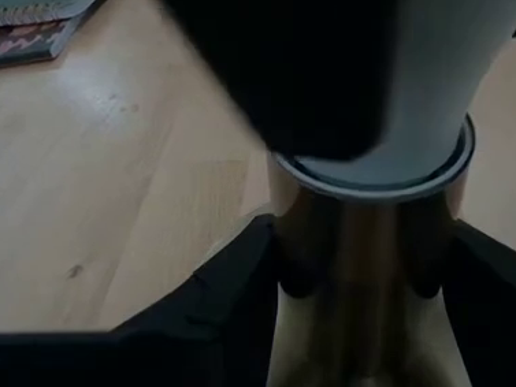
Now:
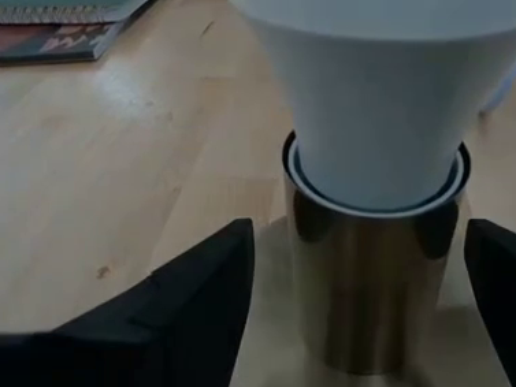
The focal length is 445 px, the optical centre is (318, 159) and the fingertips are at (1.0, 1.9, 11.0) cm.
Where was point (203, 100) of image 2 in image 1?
[167, 88]
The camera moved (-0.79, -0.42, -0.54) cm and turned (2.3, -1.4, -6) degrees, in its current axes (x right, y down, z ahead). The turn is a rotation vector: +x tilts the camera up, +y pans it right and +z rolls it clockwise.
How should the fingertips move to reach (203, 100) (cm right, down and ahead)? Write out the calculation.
Same point in image 1: (167, 88)
Lens distortion: small
Without the rotation = (167, 88) rotated by (-2.3, 1.4, 6) degrees = (187, 92)
Parallax in x = 187 - 203 = -16 px
Pixels from centre = 187 - 318 = -131 px
Depth = (focal length × move right - pixels from centre × move ahead) / parallax = (445 × (-0.79) - (-131) × (-0.54)) / (-16) = (-351.55 - 70.74) / (-16) = -422.29 / (-16) = 26.4 cm
Right of the camera = (x - centre x) × depth / focal length = (203 - 318) × 26.4 / 445 = -6.8 cm
Down from the camera = (y - centre y) × depth / focal length = (100 - 159) × 26.4 / 445 = -3.5 cm
Offset = (right, down, depth) - fingertips = (-6.8, -3.5, 26.4) - (1.0, 1.9, 11.0) = (-7.8, -5.4, 15.4) cm
Between the fingers? no
